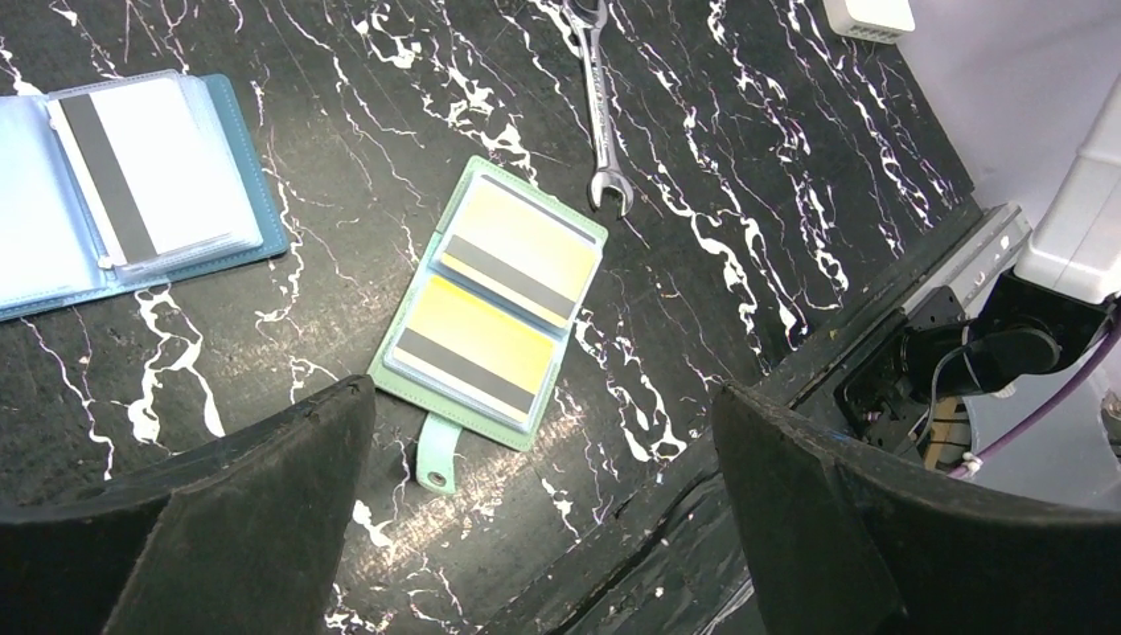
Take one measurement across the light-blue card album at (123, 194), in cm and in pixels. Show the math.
Actual size ≈ 10.1 cm
Edge pixels: (98, 84), (144, 286)
Size in pixels = √((144 − 98)² + (286 − 84)²) = 207 px
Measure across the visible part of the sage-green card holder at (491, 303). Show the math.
Actual size ≈ 10.3 cm
Edge pixels: (403, 298), (558, 372)
Size in pixels = √((558 − 403)² + (372 − 298)²) = 172 px
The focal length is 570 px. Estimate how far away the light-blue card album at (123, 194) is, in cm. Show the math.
Depth = focal length × actual size ÷ size in pixels = 570 × 10.1 ÷ 207 = 27.8 cm
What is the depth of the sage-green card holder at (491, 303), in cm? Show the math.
Depth = focal length × actual size ÷ size in pixels = 570 × 10.3 ÷ 172 = 34.1 cm
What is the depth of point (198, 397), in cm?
27.8
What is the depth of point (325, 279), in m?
0.314
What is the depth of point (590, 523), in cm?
35.0
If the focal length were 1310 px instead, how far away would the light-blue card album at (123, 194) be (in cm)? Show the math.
Depth = focal length × actual size ÷ size in pixels = 1310 × 10.1 ÷ 207 = 63.9 cm
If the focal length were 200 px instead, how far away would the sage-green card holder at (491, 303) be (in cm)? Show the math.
Depth = focal length × actual size ÷ size in pixels = 200 × 10.3 ÷ 172 = 12.0 cm
